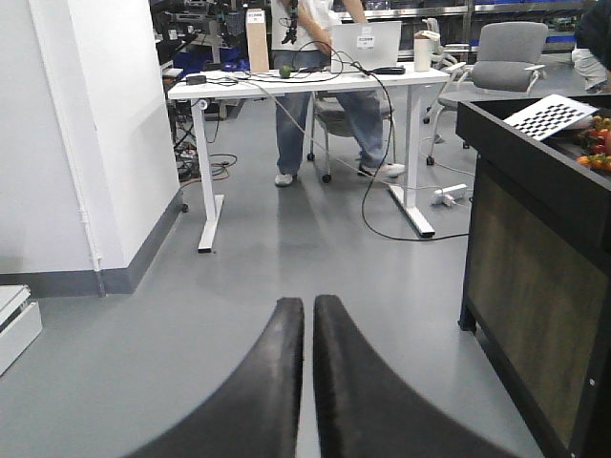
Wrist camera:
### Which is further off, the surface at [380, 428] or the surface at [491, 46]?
surface at [491, 46]

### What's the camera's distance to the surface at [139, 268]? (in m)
2.0

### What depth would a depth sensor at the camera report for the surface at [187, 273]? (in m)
2.0

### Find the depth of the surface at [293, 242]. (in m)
2.3

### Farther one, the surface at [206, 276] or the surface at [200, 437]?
surface at [206, 276]

